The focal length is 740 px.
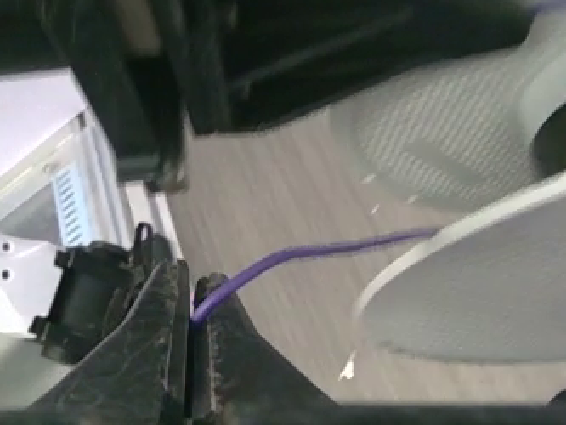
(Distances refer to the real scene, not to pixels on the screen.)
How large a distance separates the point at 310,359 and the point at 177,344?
0.45m

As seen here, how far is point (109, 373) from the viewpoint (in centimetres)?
8.8

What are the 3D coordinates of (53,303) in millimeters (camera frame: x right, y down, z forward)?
(-156, 61, 486)

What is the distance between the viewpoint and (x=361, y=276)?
54.8cm

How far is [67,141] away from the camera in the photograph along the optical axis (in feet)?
2.61

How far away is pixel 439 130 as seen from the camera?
0.23 metres

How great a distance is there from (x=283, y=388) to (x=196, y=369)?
0.01 m

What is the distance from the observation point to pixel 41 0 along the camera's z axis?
0.11 metres

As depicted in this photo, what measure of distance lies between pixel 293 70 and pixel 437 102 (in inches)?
2.56

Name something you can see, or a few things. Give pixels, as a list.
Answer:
- thin purple cable [296,254]

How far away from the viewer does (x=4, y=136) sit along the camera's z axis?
2.624 feet

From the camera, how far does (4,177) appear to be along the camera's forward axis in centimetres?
83.2

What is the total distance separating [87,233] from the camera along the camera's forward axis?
0.72 metres

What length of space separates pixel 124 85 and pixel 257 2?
0.04 m

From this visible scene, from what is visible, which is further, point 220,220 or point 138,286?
point 220,220

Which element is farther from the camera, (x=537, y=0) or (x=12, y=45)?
(x=537, y=0)

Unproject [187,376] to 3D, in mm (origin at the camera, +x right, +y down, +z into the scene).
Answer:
(-12, 20, 89)

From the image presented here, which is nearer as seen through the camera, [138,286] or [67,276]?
[67,276]
